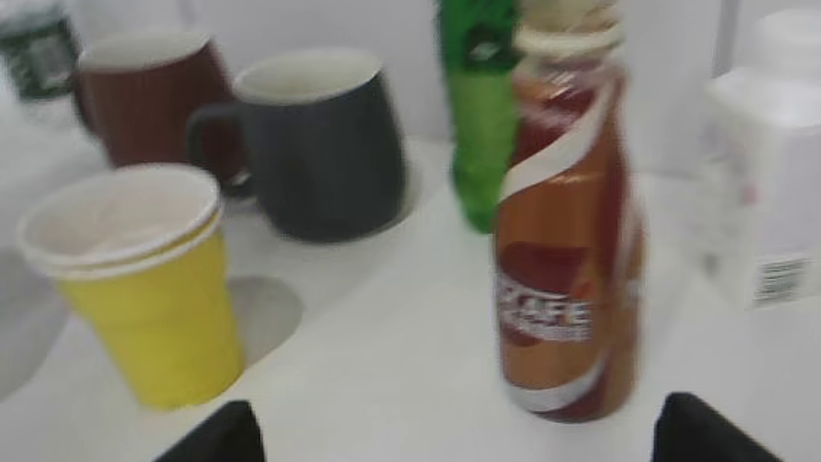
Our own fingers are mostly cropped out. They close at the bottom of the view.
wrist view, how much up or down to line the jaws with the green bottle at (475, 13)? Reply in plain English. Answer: Relative to where the jaws point in the wrist view, the green bottle at (475, 13) is 0.062 metres up.
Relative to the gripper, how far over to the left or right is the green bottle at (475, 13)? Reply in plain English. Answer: The off-center distance of the green bottle at (475, 13) from the gripper centerline is 0.010 metres to the right.
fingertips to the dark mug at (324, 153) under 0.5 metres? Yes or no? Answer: Yes
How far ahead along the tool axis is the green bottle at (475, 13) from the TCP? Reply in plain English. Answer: The forward distance from the fingertips along the gripper's axis to the green bottle at (475, 13) is 0.215 metres.
